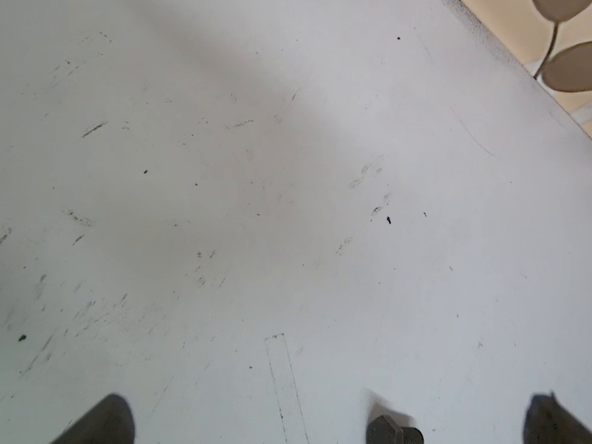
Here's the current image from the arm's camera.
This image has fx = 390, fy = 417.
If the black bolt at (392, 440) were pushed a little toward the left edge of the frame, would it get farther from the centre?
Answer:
no
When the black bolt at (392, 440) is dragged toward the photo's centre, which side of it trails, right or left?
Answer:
right
